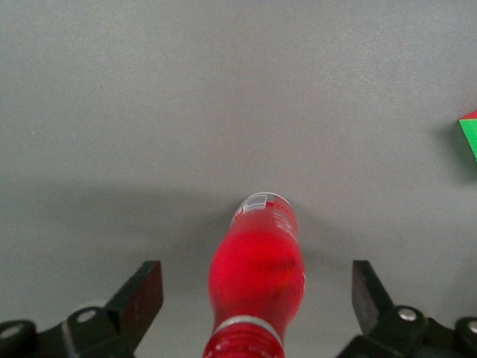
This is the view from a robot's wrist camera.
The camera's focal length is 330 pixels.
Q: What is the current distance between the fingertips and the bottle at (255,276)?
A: 0.6 cm.
